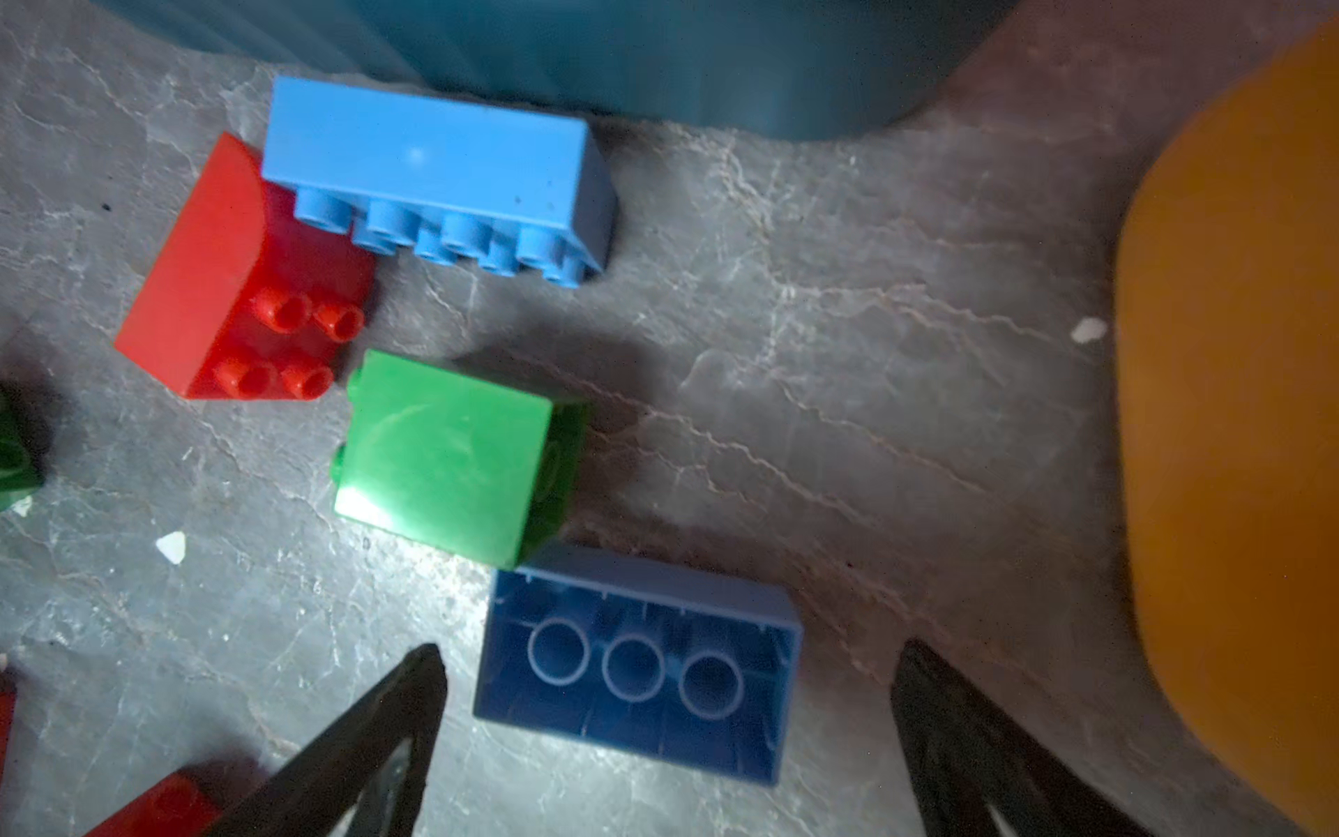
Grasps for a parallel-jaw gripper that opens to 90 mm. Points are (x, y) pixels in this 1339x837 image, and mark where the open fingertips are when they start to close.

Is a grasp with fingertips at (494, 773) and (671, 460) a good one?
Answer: Yes

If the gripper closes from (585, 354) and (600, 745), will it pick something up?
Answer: Yes

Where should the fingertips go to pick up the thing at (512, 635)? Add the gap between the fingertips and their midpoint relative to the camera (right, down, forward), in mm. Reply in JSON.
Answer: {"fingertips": [[465, 693], [630, 488]], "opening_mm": 63, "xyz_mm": [-28, 42, 113]}

